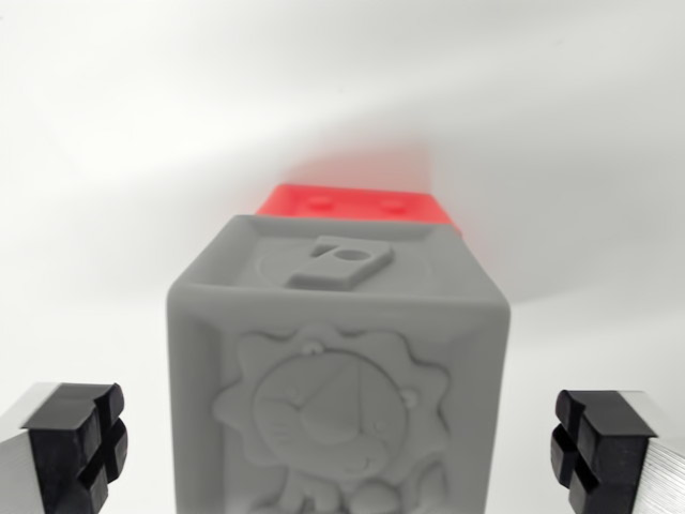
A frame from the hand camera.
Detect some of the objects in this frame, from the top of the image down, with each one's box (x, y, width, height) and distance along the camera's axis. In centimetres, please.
1. red toy block: [257, 184, 197, 41]; 16.8 cm
2. gray toy block: [168, 216, 341, 298]; 8.8 cm

